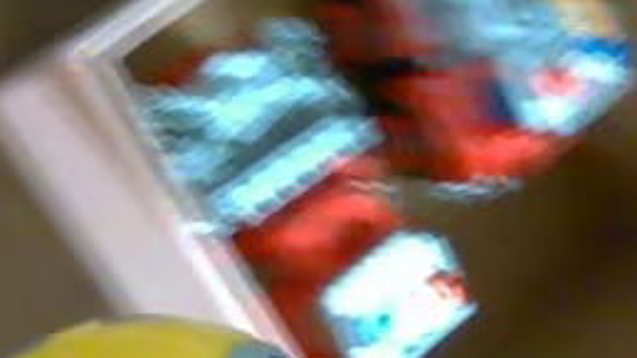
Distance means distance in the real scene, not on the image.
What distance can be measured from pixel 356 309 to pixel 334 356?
19 mm

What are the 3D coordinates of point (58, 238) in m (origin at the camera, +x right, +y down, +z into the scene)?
(-0.082, 0.019, 0.244)

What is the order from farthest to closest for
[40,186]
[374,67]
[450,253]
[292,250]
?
[450,253] > [374,67] > [40,186] > [292,250]

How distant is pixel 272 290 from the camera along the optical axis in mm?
210

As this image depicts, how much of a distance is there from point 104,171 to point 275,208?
0.050 metres

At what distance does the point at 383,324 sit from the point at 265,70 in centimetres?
7.0

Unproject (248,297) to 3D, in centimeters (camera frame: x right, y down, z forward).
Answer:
(-1.5, 2.5, 16.9)

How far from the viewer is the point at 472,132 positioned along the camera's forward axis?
270 mm

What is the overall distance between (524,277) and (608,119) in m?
0.069

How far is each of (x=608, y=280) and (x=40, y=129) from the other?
0.760 feet

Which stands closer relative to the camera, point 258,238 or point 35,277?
point 258,238

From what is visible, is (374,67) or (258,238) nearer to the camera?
(258,238)

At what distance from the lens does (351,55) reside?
0.281m

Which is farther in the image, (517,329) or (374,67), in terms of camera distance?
(517,329)

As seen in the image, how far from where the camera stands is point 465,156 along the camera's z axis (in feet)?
0.907

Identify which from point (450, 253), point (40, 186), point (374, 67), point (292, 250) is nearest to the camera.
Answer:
point (292, 250)

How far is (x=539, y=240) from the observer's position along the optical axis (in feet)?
1.139

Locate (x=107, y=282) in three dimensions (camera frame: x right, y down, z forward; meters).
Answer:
(-0.067, 0.033, 0.251)

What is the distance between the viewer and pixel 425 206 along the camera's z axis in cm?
31.7

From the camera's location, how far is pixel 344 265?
8.11 inches

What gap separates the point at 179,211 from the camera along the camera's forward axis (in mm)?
158

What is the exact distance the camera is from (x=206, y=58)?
0.690 feet

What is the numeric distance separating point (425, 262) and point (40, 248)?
11.6cm
